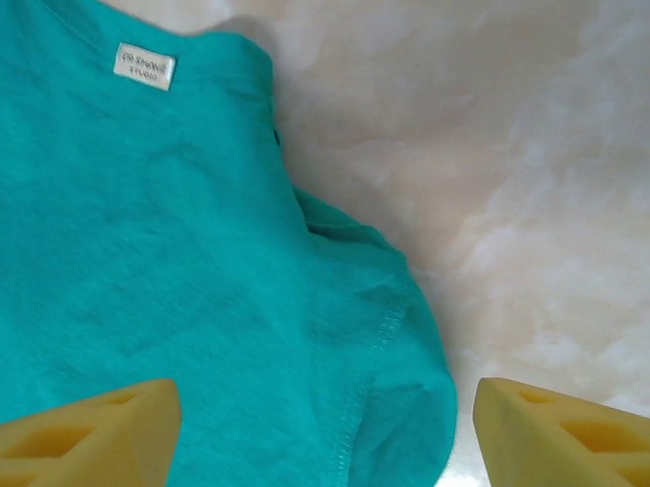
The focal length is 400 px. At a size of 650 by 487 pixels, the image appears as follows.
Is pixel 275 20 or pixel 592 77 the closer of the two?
pixel 592 77

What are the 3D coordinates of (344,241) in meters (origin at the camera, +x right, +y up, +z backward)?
(0.009, 0.003, -0.179)

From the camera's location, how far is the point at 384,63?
0.18 meters

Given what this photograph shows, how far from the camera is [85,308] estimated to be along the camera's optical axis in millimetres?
219

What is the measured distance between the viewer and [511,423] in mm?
77

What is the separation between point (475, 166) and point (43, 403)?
26.4cm

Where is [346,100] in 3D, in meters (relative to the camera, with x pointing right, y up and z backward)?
(0.010, 0.069, -0.186)

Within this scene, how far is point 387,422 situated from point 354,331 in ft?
0.14

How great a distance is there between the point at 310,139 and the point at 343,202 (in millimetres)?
35

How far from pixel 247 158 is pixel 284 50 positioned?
5.8 centimetres

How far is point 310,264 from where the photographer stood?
171 millimetres

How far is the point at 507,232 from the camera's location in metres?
0.17

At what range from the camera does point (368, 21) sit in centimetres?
18.3

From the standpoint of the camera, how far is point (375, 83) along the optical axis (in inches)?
7.20

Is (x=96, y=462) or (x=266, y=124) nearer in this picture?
(x=96, y=462)

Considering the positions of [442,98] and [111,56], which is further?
[111,56]

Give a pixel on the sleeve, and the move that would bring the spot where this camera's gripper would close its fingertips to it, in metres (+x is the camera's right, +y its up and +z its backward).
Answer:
[405,406], offset (0.034, -0.032, -0.076)

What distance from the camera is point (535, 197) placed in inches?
6.60
